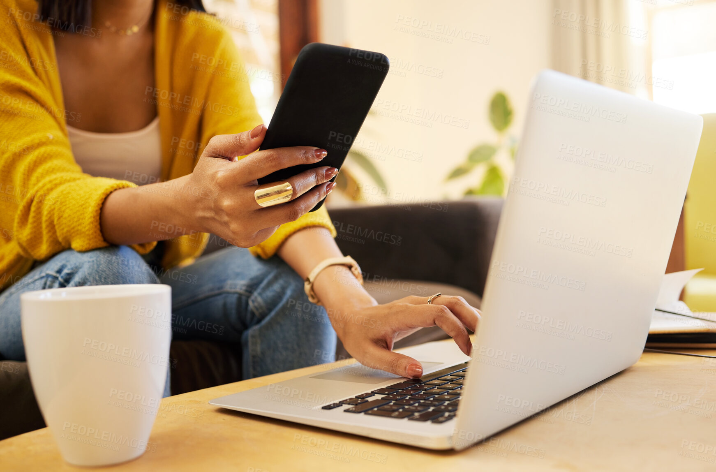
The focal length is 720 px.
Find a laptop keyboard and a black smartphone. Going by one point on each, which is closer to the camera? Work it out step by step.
Laptop keyboard: at (412, 398), depth: about 56.0 cm
Black smartphone: at (324, 103), depth: about 68.7 cm
Comparison: 56.0 < 68.7
Answer: laptop keyboard
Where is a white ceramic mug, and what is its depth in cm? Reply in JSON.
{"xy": [99, 366], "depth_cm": 47.5}
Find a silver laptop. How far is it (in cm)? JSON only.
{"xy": [535, 281], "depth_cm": 48.6}
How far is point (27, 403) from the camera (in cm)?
84.2
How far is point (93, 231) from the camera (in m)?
0.837
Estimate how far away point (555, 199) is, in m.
0.486
